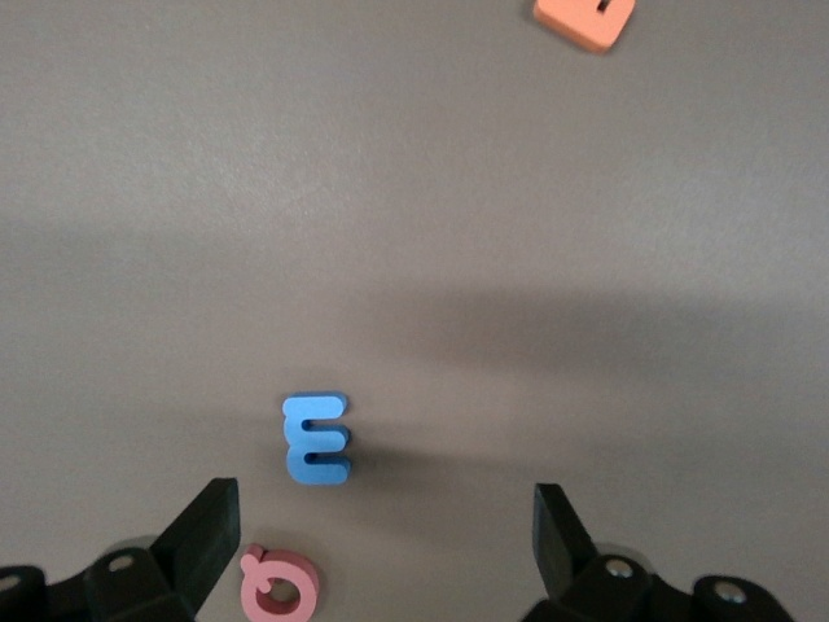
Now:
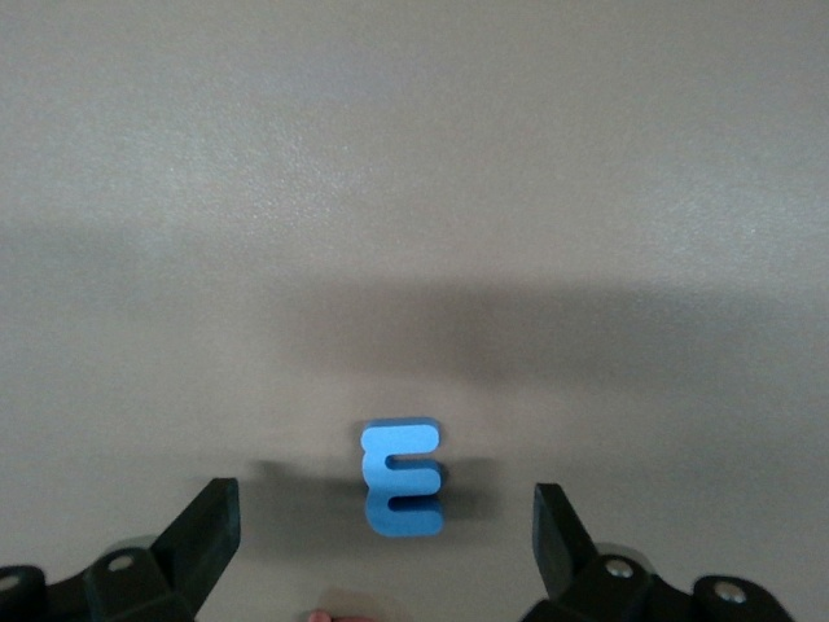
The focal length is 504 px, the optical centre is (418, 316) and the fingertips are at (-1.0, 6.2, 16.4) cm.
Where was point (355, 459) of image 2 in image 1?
[278, 422]
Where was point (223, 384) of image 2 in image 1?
[177, 362]
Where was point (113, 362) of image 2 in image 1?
[92, 343]
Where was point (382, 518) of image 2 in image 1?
[300, 469]
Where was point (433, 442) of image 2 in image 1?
[340, 410]
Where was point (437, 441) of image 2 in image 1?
[343, 409]
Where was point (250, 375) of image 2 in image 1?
[199, 355]
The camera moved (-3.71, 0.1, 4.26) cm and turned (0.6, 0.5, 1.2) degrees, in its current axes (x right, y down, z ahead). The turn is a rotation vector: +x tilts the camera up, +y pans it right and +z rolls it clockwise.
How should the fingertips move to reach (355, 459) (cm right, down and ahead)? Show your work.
In image 1: (278, 422)
Lens distortion: small
With the camera's turn undone = (278, 422) rotated by (-0.6, -0.5, -1.2) degrees = (275, 431)
Parallax in x = 275 - 355 = -80 px
Pixels from centre = 275 - 418 = -143 px
Depth = (focal length · move right - pixels from centre · move ahead) / parallax = (504 · (-3.71) - (-143) · 4.26) / (-80) = (-1869.84 - (-609.18)) / (-80) = -1260.66 / (-80) = 15.8 cm
Right of the camera = (x - centre x) · depth / focal length = (355 - 418) · 15.8 / 504 = -2.0 cm
Down from the camera = (y - centre y) · depth / focal length = (459 - 316) · 15.8 / 504 = 4.5 cm
Offset = (right, down, depth) - fingertips = (-2.0, 4.5, 15.8) - (-1.0, 6.2, 16.4) = (-1.0, -1.7, -0.6) cm
Between the fingers? maybe
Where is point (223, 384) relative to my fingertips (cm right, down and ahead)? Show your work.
In image 1: (177, 362)
Lens distortion: small
With the camera's turn undone = (177, 362) rotated by (-0.6, -0.5, -1.2) degrees = (172, 373)
Parallax in x = 172 - 223 = -51 px
Pixels from centre = 172 - 418 = -246 px
Depth = (focal length · move right - pixels from centre · move ahead) / parallax = (504 · (-3.71) - (-246) · 4.26) / (-51) = (-1869.84 - (-1047.96)) / (-51) = -821.88 / (-51) = 16.1 cm
Right of the camera = (x - centre x) · depth / focal length = (223 - 418) · 16.1 / 504 = -6.2 cm
Down from the camera = (y - centre y) · depth / focal length = (384 - 316) · 16.1 / 504 = 2.2 cm
Offset = (right, down, depth) - fingertips = (-6.2, 2.2, 16.1) - (-1.0, 6.2, 16.4) = (-5.2, -4.0, -0.3) cm
Between the fingers? no
